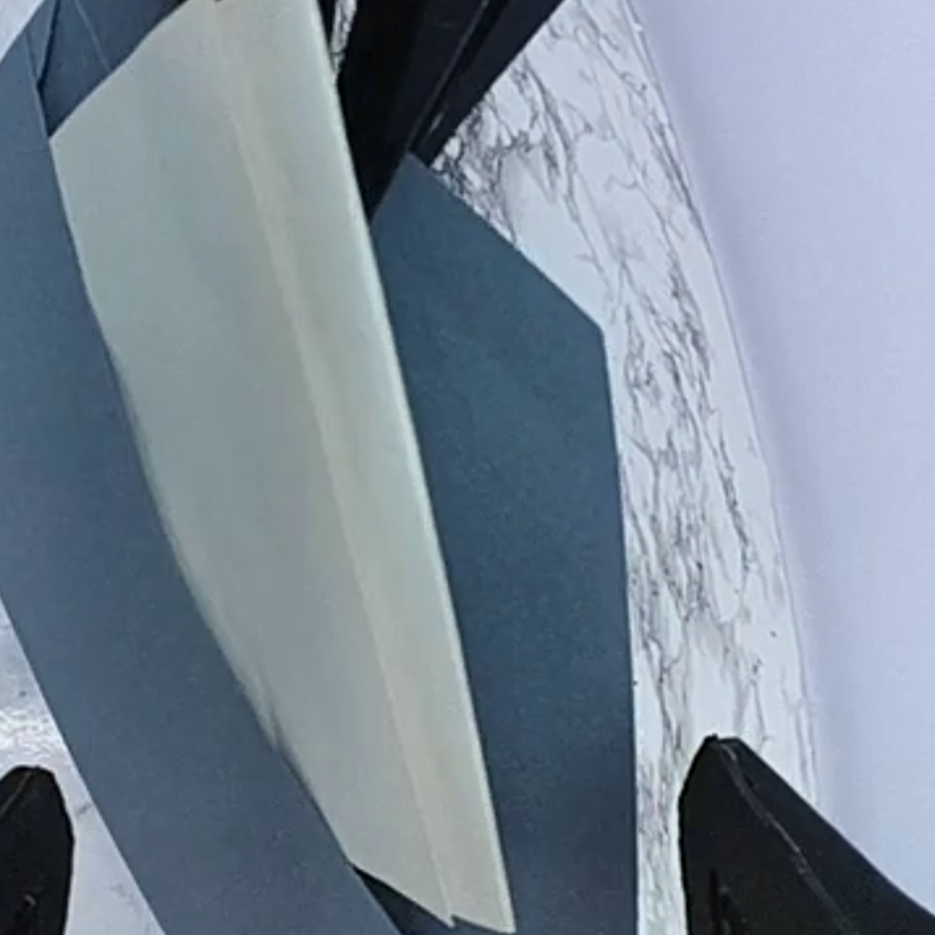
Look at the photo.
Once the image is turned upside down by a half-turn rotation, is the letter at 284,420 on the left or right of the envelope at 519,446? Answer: right
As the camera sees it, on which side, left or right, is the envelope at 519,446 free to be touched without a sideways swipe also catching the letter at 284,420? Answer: right
